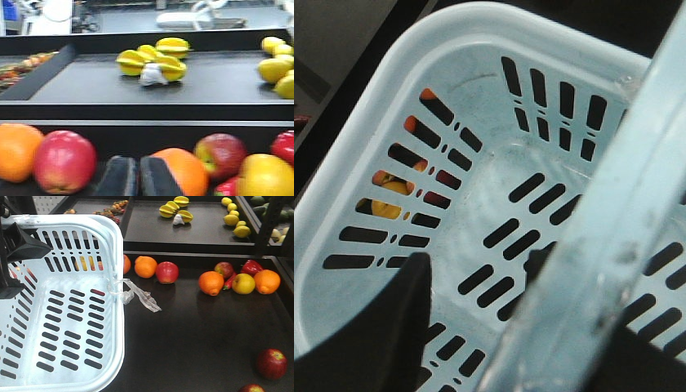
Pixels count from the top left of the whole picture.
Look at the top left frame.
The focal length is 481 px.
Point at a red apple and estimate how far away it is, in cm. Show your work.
Position in the image: (62, 161)
Edge pixels: (33, 162), (96, 162)
Apparent size = 96 − 33 = 63 px
Physical size ≈ 9.5 cm
Depth = focal length × physical size ÷ apparent size = 481 × 9.5 ÷ 63 = 72.5 cm
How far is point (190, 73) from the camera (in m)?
1.354
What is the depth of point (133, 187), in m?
0.100
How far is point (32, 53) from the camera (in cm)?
169.1
